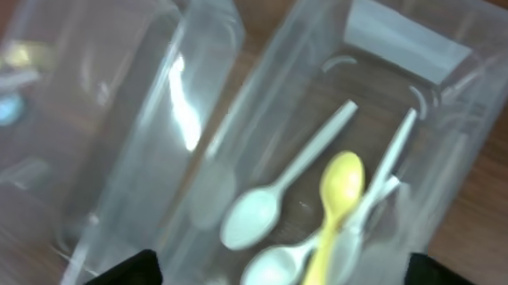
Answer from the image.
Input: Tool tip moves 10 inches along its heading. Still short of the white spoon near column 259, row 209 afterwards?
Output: No.
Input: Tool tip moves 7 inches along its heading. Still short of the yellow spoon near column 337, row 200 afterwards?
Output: No.
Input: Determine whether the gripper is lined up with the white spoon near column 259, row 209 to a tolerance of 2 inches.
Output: No.
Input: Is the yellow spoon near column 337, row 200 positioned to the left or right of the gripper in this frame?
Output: It's right for the yellow spoon near column 337, row 200.
